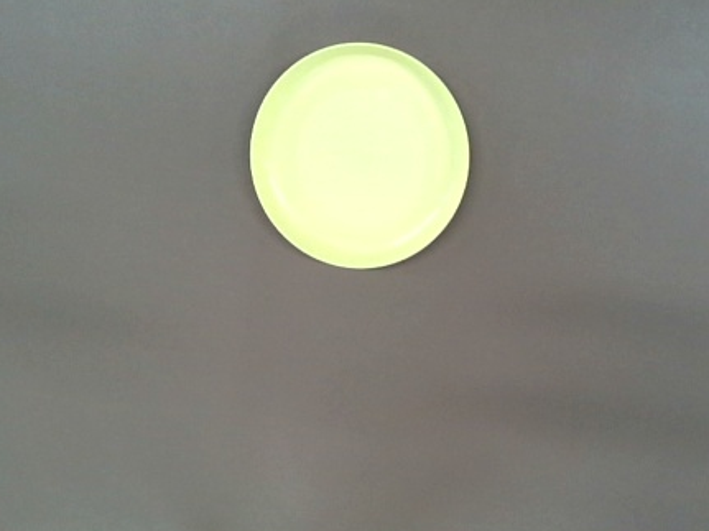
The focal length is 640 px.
- Before I do anything, I need to know how wide the yellow plate is. Report lengths in mm.
= 184
- what is distance of the yellow plate to the camera
Report lengths in mm.
= 542
